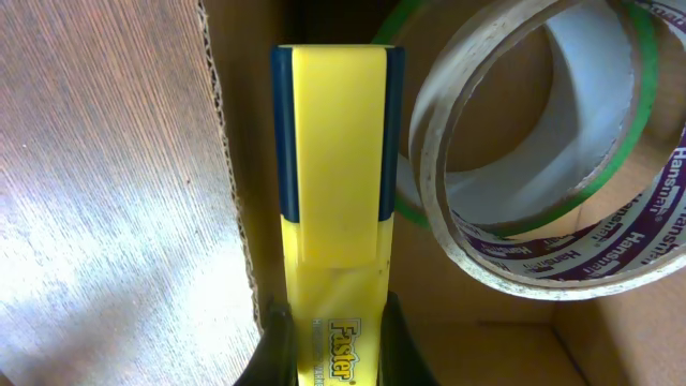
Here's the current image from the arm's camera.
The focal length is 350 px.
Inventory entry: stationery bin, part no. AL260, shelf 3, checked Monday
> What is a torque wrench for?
It tightens a bolt or nut to a set torque.
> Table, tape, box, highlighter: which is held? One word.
Highlighter
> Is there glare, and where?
Yes, lower left
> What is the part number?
AL260
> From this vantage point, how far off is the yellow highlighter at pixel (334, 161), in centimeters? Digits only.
7
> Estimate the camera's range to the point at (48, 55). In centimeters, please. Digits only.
16
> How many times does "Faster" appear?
Once
